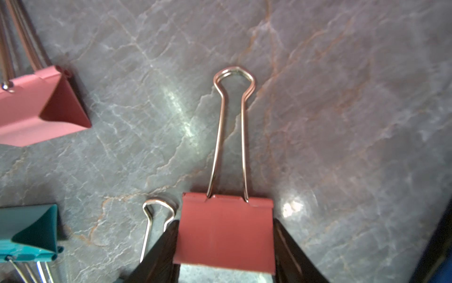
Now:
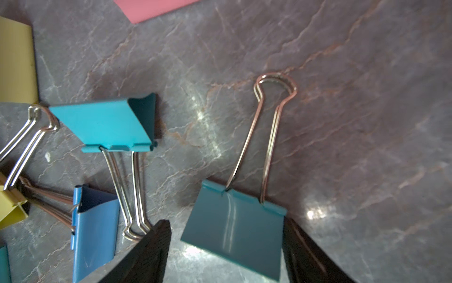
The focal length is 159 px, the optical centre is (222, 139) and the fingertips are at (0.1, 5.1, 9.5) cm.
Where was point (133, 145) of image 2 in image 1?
[38, 254]
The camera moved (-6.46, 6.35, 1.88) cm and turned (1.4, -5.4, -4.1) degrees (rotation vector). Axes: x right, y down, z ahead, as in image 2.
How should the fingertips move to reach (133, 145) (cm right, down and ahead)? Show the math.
Same point in image 1: (38, 254)
Lens distortion: small
Corrected for the turn = (38, 254) rotated by (-1.4, 5.4, 4.1) degrees = (60, 236)
Disparity in y = 236 - 145 = 91 px
Pixels from centre = 236 - 139 = 97 px
Depth = (focal length * move down - pixels from centre * move ahead) / disparity = (159 * 6.35 - 97 * 1.88) / 91 = (1009.65 - 182.36) / 91 = 827.29 / 91 = 9.1 cm
Right of the camera = (x - centre x) * depth / focal length = (133 - 222) * 9.1 / 159 = -5.1 cm
Down from the camera = (y - centre y) * depth / focal length = (145 - 139) * 9.1 / 159 = 0.3 cm
Offset = (right, down, depth) - fingertips = (-5.1, 0.3, 9.1) - (0.1, 5.1, 9.5) = (-5.2, -4.8, -0.4) cm
Would closing now pinch that exact spot? no
